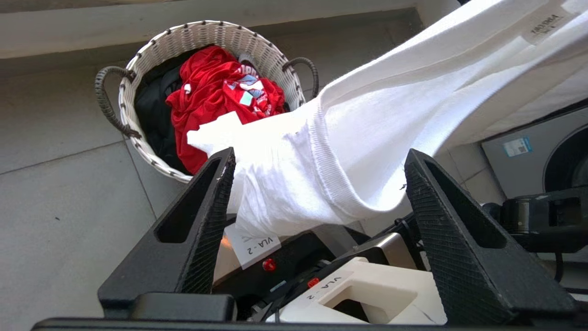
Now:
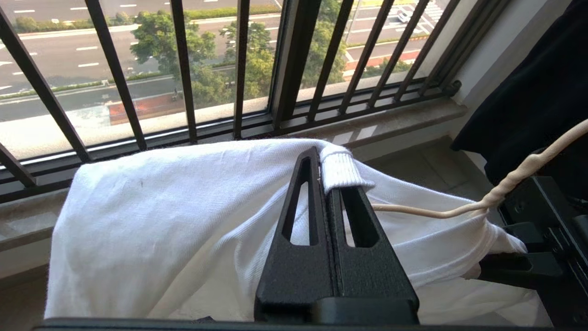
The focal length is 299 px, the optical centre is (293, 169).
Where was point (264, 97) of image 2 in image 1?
out of view
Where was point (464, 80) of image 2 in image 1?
out of view
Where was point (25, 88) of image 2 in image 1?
out of view
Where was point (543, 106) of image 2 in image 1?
out of view
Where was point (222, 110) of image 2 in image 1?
out of view
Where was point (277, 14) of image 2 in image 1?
out of view
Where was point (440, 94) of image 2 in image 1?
out of view
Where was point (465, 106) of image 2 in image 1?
out of view
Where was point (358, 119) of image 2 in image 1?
out of view
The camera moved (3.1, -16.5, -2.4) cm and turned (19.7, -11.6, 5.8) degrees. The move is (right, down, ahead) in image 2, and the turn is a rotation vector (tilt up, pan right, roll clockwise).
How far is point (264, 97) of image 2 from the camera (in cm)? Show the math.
Match in image 1: out of view, so can't triangulate
Depth ≈ 95.6 cm
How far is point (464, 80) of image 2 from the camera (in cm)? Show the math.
Match in image 1: out of view, so can't triangulate
Depth ≈ 122.2 cm
